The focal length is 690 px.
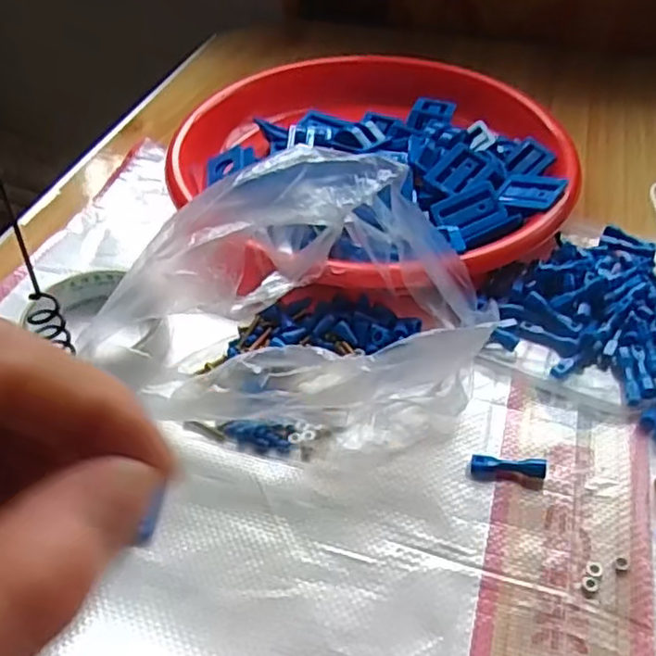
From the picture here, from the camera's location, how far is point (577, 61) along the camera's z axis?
0.70 m

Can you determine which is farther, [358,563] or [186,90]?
[186,90]

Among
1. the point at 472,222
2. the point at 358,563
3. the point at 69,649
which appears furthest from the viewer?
the point at 472,222

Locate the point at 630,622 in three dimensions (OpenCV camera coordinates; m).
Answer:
(0.131, 0.127, 0.299)

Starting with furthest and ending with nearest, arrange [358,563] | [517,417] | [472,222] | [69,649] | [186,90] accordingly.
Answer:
[186,90]
[472,222]
[517,417]
[358,563]
[69,649]

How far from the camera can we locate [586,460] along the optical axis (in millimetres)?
360

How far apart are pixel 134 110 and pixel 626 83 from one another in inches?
18.79

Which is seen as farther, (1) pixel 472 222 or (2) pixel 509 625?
(1) pixel 472 222

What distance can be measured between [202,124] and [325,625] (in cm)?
40.3

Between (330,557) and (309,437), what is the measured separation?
2.65 inches

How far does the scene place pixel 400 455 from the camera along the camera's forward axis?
0.36 metres

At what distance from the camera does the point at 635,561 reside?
1.038ft

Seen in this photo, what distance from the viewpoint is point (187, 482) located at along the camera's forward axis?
0.35 meters

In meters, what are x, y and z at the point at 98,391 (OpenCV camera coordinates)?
(-0.042, 0.012, 0.127)

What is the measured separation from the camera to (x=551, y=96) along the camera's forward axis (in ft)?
2.17

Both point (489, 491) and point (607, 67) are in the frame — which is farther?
point (607, 67)

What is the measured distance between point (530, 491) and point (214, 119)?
38.6 cm

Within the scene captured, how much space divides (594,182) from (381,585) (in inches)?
15.36

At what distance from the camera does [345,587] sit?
0.31 meters

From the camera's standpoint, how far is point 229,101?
58.1cm

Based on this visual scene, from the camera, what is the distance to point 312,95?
0.60 meters

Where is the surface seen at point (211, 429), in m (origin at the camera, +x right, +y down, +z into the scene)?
(-0.063, 0.055, 0.372)

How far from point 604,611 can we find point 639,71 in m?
0.57
